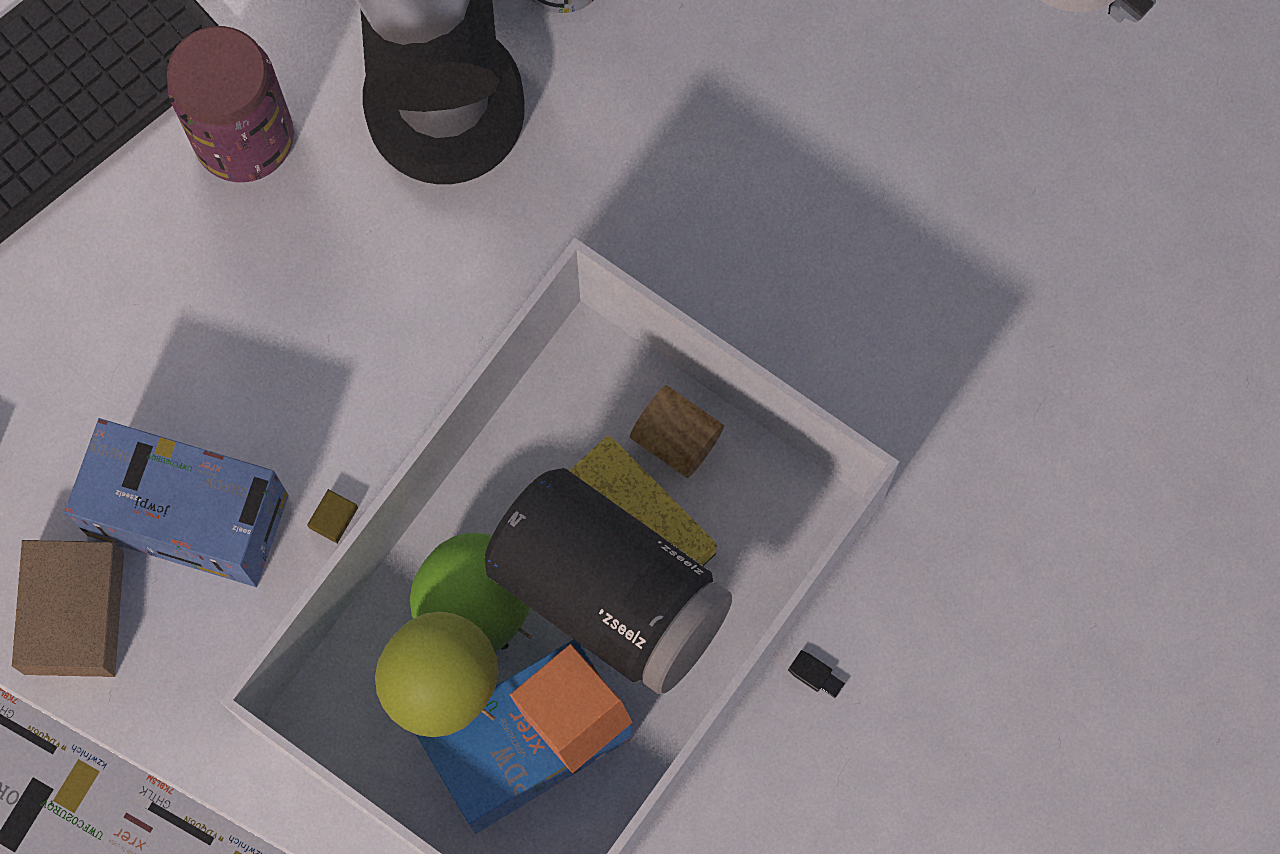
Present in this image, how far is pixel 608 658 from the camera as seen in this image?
65.53 inches

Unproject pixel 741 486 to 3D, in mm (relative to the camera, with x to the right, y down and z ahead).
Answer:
(70, 41, 1823)

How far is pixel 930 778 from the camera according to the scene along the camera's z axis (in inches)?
69.99

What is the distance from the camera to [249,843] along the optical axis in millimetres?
2603

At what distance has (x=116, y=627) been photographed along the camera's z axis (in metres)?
1.794

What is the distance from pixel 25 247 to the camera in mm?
1868

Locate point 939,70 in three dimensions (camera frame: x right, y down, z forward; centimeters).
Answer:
(21.5, -25.6, 190.1)

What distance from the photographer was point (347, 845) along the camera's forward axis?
5.797ft

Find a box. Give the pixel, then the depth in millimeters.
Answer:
(68, 608), 1766 millimeters

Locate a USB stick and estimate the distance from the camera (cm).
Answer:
(815,674), 178.7 cm

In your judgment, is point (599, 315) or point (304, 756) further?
point (599, 315)

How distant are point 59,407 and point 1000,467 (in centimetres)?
65.5

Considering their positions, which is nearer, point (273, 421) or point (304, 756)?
point (304, 756)

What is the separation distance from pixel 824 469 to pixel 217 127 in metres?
0.474

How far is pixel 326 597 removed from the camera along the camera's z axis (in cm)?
172.5

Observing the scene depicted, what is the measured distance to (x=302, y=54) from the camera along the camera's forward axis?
1.904 meters

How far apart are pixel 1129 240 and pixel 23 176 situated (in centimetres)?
78.3

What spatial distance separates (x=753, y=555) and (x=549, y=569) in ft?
0.672
